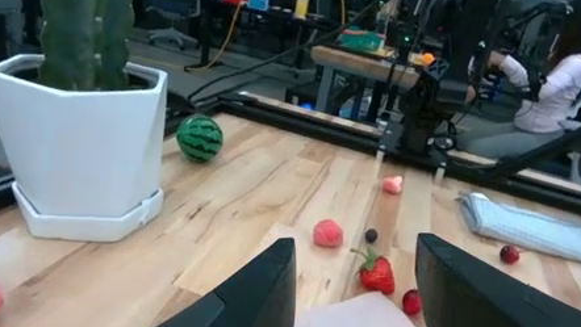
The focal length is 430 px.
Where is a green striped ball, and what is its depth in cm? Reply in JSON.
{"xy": [201, 138], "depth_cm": 56.3}
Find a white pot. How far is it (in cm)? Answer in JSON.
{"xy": [82, 147], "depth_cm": 33.9}
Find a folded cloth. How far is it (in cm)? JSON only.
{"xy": [533, 229], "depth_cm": 57.2}
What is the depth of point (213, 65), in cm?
413.7
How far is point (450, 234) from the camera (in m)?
0.548
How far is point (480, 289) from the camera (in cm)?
7.3
